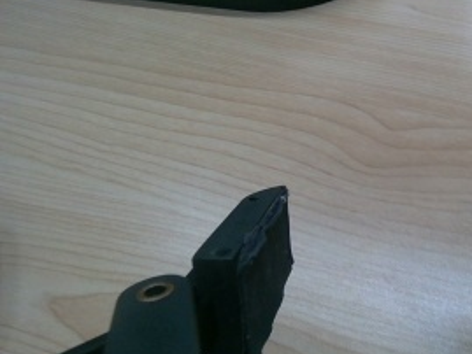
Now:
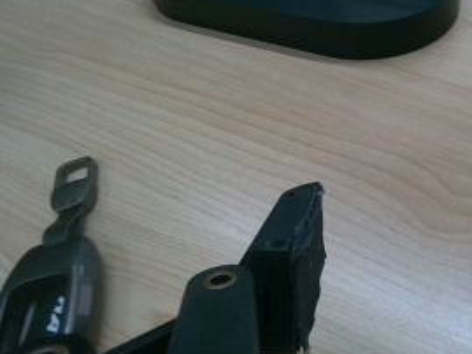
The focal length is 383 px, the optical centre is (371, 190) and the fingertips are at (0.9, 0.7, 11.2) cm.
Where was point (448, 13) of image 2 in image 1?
out of view
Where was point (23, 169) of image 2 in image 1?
out of view
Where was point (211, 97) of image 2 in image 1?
[117, 63]
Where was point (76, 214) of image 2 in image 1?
out of view
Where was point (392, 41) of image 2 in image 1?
out of view
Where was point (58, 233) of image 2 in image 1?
out of view
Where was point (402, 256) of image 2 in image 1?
[340, 198]
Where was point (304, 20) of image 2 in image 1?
out of view
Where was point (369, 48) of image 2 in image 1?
out of view
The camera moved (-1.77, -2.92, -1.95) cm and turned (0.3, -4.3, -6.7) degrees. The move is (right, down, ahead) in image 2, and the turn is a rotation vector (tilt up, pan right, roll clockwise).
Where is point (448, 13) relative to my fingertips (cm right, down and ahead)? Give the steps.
Match in image 1: out of view, so can't triangulate
Depth by eye ~ 28.0 cm
Right of the camera ~ 5.7 cm
Down from the camera ~ -13.1 cm
From the fingertips = (right, down, depth) - fingertips = (5.7, -13.1, 28.0) - (0.9, 0.7, 11.2) = (4.8, -13.8, 16.8) cm
Between the fingers? no
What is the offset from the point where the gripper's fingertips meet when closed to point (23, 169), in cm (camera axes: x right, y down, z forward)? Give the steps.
Match in image 1: out of view, so can't triangulate
Depth by eye ~ 23.7 cm
Right of the camera ~ -21.8 cm
Down from the camera ~ -1.3 cm
From the fingertips = (right, down, depth) - fingertips = (-21.8, -1.3, 23.7) - (0.9, 0.7, 11.2) = (-22.7, -2.0, 12.5) cm
Between the fingers? no
